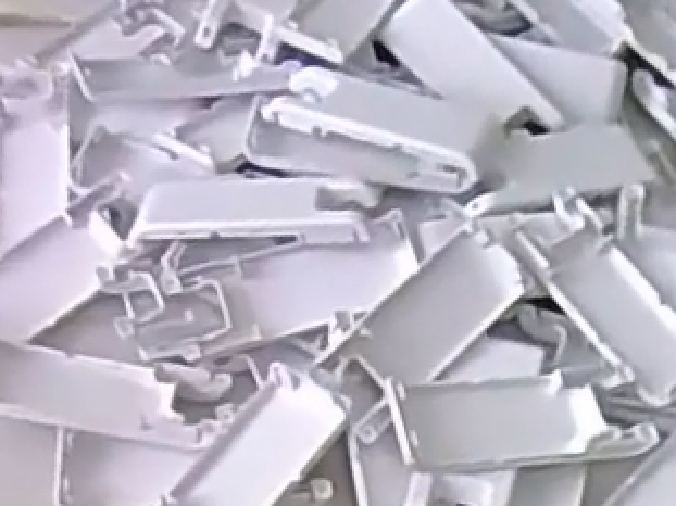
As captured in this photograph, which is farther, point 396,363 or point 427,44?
point 427,44

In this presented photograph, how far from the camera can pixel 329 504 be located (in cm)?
48.6

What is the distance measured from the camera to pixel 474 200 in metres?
0.555

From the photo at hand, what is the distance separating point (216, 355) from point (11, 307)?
0.288 feet

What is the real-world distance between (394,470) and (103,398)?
0.121 m

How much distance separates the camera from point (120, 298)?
542mm

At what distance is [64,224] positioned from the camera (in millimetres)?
552

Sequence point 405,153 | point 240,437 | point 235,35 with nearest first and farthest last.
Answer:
point 240,437, point 405,153, point 235,35

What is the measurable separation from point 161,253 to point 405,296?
10.5cm

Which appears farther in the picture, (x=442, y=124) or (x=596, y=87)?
(x=596, y=87)

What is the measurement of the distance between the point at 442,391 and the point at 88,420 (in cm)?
14.0

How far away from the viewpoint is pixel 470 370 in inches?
20.04

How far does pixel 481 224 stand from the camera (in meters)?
0.538

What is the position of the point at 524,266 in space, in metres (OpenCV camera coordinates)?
(0.078, 0.006, 0.534)

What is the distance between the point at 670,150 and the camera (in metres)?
0.628

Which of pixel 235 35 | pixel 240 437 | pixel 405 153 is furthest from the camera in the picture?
pixel 235 35

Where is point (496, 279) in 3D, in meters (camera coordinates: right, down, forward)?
(0.066, 0.011, 0.527)

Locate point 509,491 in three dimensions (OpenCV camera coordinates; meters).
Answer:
(0.066, 0.092, 0.482)

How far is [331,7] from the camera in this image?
0.635m

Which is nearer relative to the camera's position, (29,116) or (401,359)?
(401,359)

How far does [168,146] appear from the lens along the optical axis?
583mm

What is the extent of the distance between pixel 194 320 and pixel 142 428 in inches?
2.13

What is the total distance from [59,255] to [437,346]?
167mm
